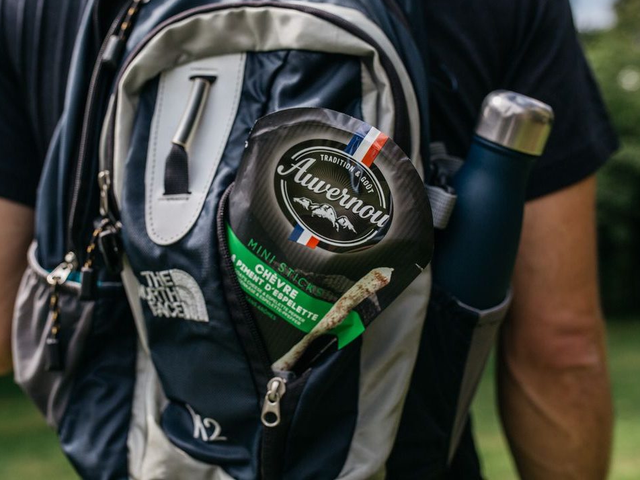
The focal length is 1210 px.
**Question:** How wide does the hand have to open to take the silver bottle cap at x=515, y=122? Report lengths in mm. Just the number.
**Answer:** 49

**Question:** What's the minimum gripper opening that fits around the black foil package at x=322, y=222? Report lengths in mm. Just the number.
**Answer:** 134

